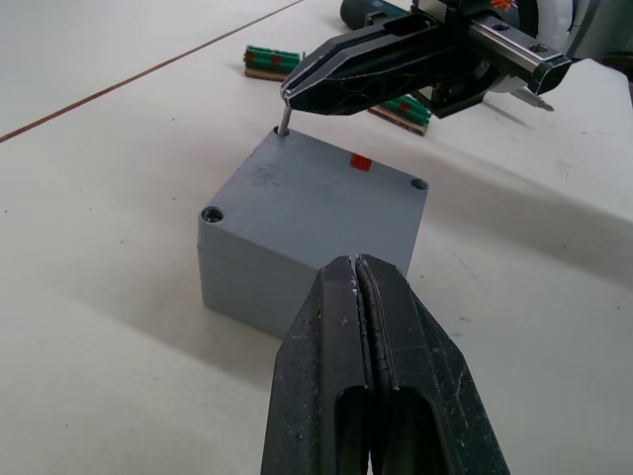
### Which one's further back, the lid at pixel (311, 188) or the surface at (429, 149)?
the surface at (429, 149)

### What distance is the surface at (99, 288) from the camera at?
17.4 cm

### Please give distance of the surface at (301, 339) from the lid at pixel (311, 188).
9.4 cm

